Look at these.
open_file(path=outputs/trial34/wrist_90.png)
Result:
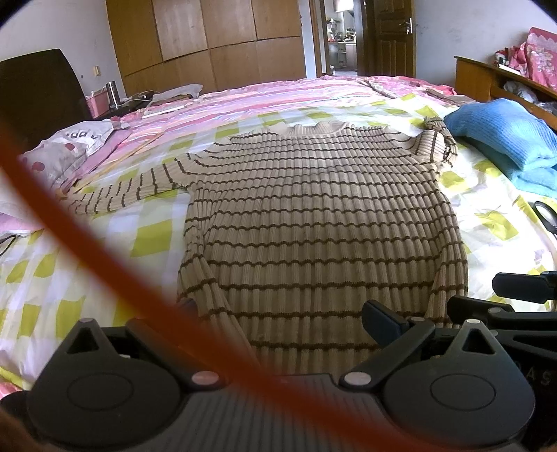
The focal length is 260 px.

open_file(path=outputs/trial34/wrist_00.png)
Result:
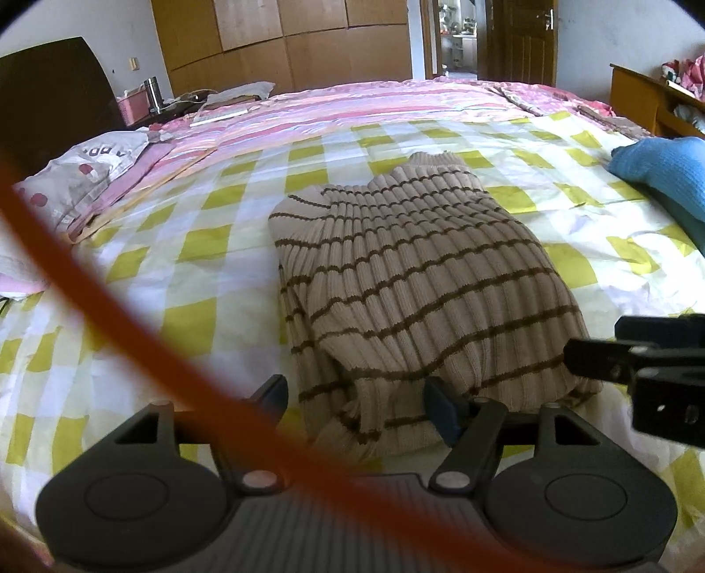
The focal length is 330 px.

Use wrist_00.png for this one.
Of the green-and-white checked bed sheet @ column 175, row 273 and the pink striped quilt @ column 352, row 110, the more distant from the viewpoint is the pink striped quilt.
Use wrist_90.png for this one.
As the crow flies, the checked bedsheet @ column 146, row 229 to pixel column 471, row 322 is 13.9 inches.
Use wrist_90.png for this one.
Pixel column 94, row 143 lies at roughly 25.3 inches from the camera.
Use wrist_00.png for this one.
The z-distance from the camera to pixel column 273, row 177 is 16.6 inches.
